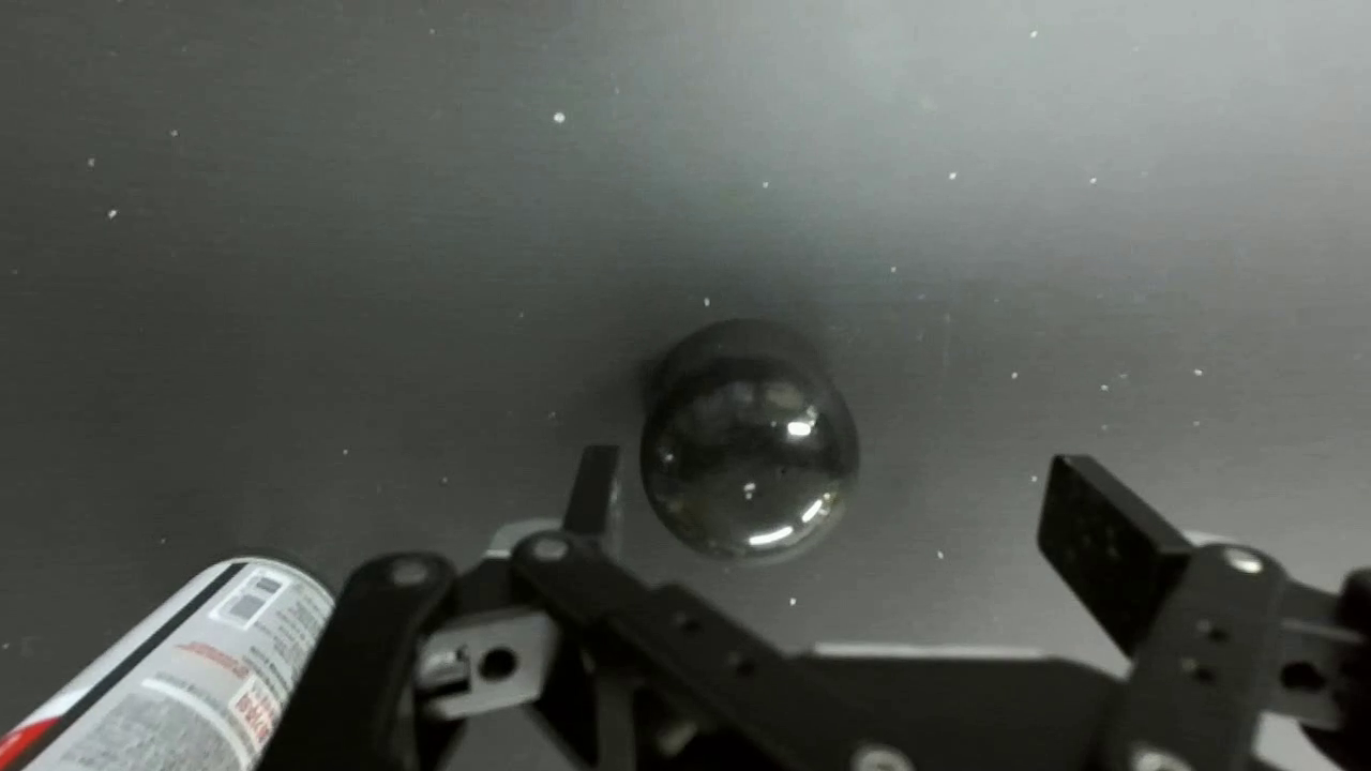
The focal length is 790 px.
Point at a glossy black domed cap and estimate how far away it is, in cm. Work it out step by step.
Location: (750, 435)
Opposite edges: (643, 440), (856, 440)
Apparent size = 856 - 643 = 213 px
Actual size ≈ 5.0 cm
Distance = focal length * actual size / apparent size = 790 * 5.0 / 213 = 18.5 cm
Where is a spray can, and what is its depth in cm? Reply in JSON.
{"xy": [174, 703], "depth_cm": 18.1}
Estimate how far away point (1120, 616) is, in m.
0.132
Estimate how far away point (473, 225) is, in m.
0.208
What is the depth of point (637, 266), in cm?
21.1
